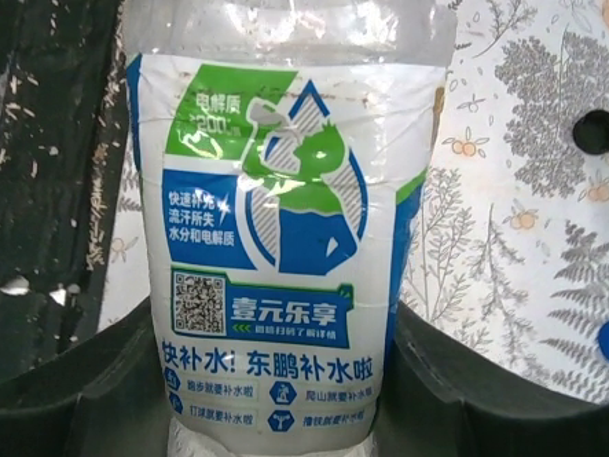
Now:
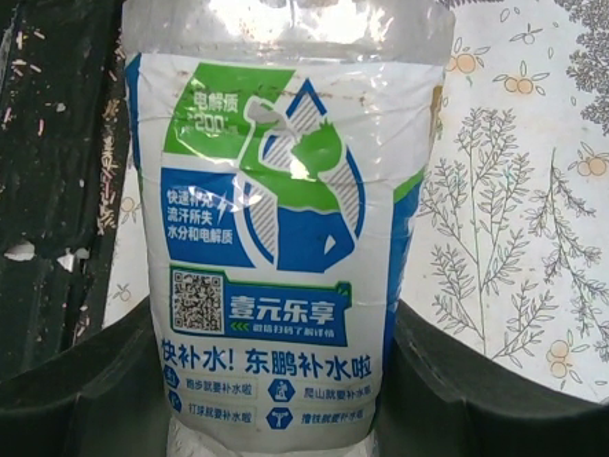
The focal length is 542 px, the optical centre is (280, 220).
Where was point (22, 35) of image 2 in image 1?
[16, 80]
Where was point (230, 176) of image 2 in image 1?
moved
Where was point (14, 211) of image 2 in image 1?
[8, 248]
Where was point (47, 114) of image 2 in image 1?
[40, 157]
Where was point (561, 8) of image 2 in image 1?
[500, 82]
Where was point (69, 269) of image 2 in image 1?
[61, 303]
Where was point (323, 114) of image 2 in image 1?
moved
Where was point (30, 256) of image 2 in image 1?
[24, 291]
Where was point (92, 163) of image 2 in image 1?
[83, 205]
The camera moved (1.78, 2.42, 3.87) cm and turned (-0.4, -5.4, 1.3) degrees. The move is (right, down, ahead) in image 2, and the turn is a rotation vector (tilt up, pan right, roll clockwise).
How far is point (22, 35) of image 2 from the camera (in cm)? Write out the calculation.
Same point in image 1: (16, 80)
Lens distortion: small
Without the rotation = (16, 80) rotated by (0.4, 5.4, -1.3) degrees = (73, 87)
Parallax in y = 87 - 35 = 52 px
Pixels from centre = 87 - 220 = -133 px
Depth = (focal length * move down - pixels from centre * move ahead) / parallax = (542 * 2.42 - (-133) * 3.87) / 52 = (1311.64 - (-514.71)) / 52 = 1826.35 / 52 = 35.1 cm
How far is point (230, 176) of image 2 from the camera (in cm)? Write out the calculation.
Same point in image 1: it moved, so can't triangulate
Depth by eye ~ 8.9 cm
